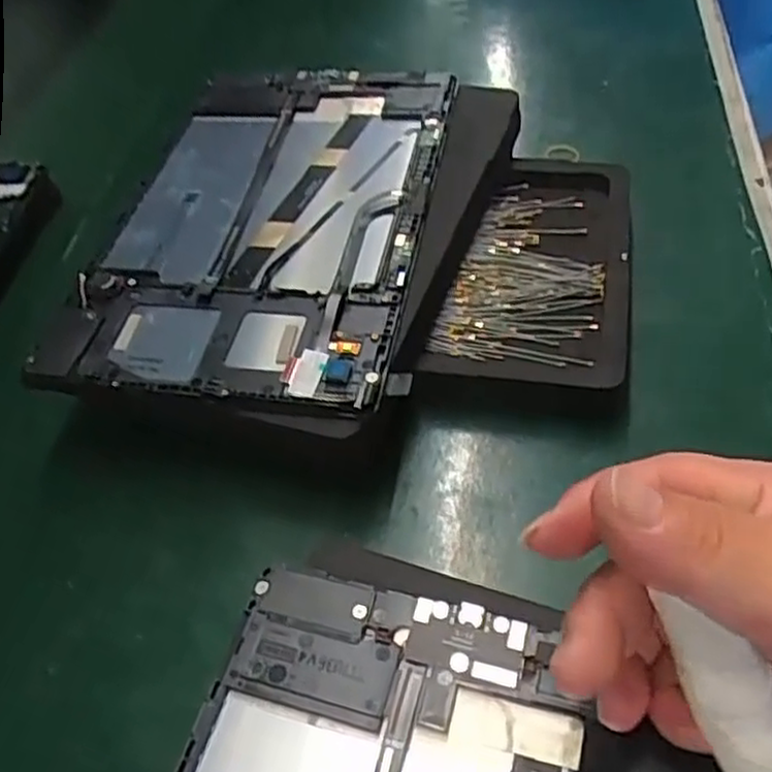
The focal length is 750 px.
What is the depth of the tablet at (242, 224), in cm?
36.3
